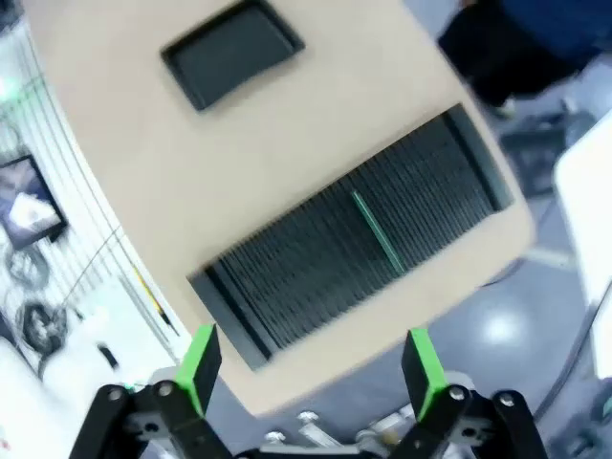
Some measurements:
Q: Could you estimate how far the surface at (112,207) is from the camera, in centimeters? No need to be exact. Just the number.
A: 50
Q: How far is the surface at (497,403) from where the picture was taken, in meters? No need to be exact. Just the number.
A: 0.08
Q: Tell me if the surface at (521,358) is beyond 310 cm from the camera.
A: No
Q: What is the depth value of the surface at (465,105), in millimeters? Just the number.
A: 506
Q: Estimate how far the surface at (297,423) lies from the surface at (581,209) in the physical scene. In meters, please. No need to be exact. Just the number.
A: 1.52
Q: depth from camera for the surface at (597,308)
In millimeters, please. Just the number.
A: 576
